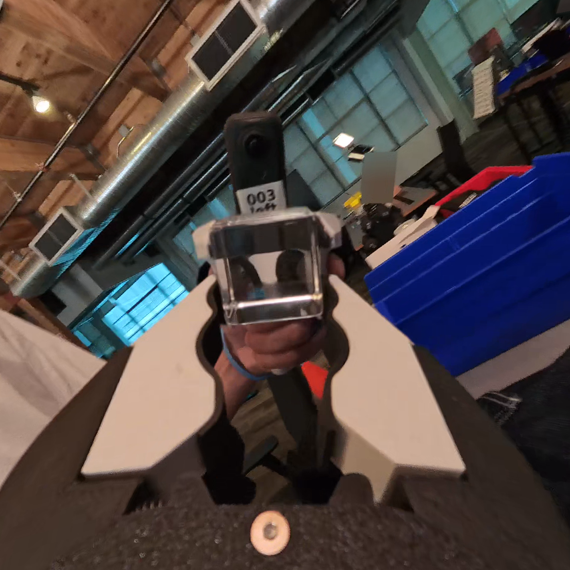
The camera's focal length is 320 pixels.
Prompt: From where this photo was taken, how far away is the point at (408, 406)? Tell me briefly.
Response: It's roughly 0.07 m from the lens.

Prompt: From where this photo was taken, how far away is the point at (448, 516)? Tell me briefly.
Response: It's roughly 0.05 m from the lens.

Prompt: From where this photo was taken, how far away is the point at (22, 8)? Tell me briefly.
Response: It's roughly 1.94 m from the lens.

